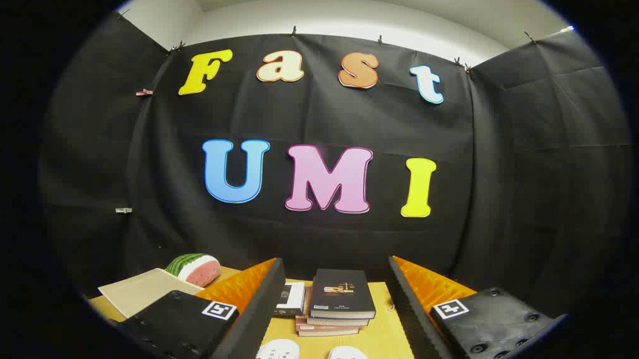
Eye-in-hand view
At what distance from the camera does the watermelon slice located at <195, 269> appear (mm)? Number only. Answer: 548
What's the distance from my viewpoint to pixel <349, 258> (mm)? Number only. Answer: 878
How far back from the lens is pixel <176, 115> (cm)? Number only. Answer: 90.1
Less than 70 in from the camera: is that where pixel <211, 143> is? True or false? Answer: true
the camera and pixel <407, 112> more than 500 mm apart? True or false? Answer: true
